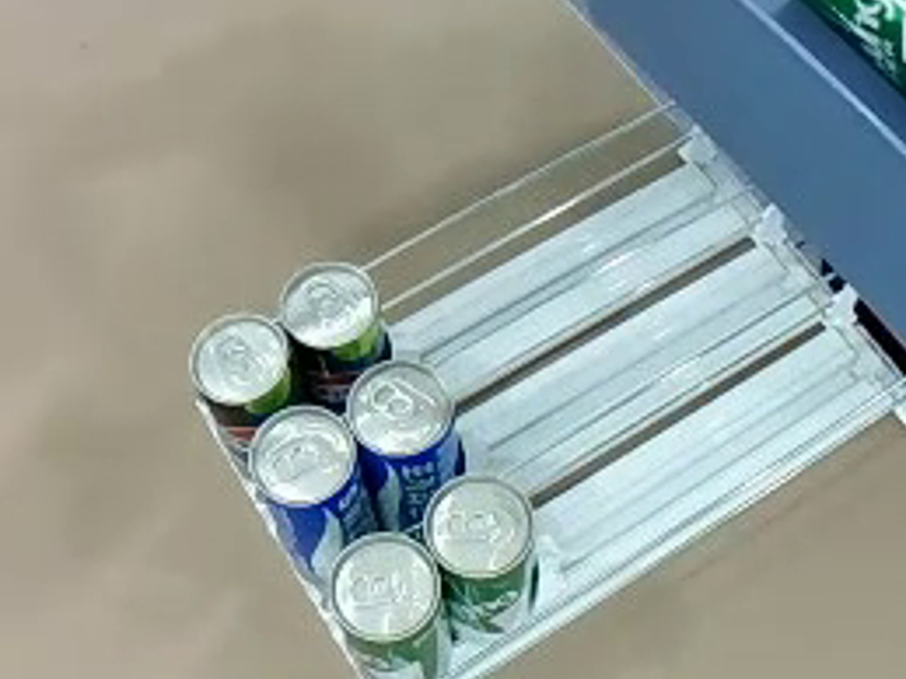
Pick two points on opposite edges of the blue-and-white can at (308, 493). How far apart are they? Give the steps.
Real size ≈ 4.6 cm
Opposite edges: (271, 510), (357, 472)
Apparent size = √((357 - 271)² + (510 - 472)²) = 94 px
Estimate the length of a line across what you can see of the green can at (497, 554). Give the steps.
Real size ≈ 4.5 cm
Opposite edges: (437, 559), (534, 552)
Apparent size = √((534 - 437)² + (559 - 552)²) = 97 px
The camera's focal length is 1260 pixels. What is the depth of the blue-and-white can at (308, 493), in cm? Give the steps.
Depth = focal length × real size / apparent size = 1260 × 4.6 / 94 = 61.7 cm
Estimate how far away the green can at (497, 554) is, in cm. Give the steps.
Depth = focal length × real size / apparent size = 1260 × 4.5 / 97 = 58.5 cm
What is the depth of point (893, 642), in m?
0.71
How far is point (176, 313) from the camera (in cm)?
77.4
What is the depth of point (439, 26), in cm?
88.6
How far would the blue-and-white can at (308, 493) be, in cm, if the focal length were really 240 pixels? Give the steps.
Depth = focal length × real size / apparent size = 240 × 4.6 / 94 = 11.7 cm
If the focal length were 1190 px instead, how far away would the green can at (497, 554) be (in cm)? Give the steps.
Depth = focal length × real size / apparent size = 1190 × 4.5 / 97 = 55.2 cm
